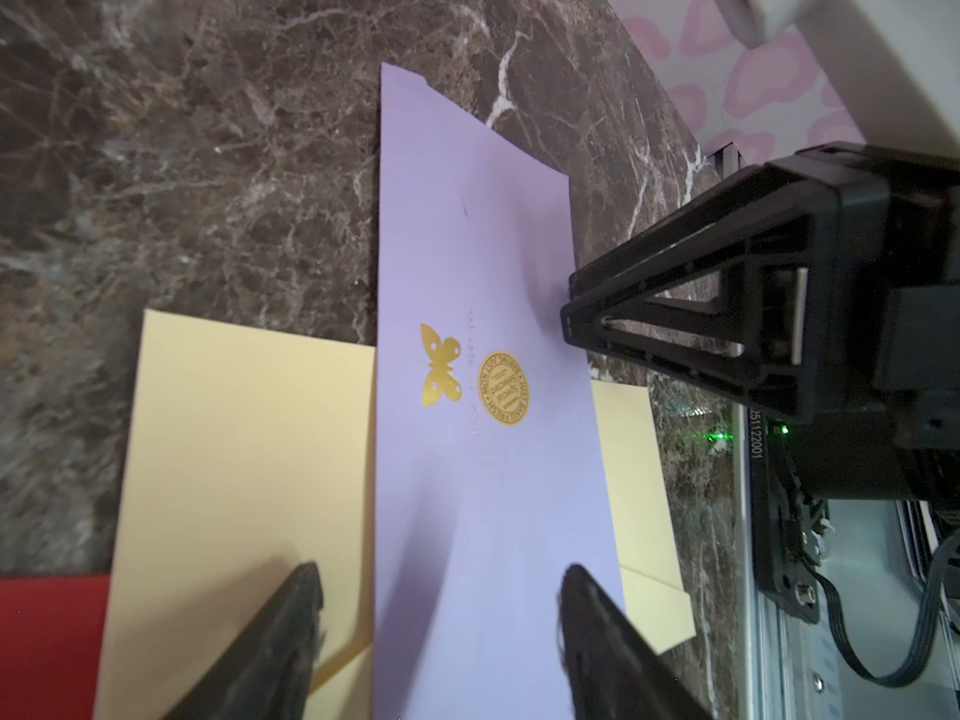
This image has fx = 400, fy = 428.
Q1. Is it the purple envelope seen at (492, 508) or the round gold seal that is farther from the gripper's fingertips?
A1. The round gold seal.

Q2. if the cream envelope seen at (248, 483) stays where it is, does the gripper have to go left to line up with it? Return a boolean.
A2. True

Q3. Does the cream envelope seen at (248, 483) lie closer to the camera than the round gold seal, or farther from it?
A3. Closer.

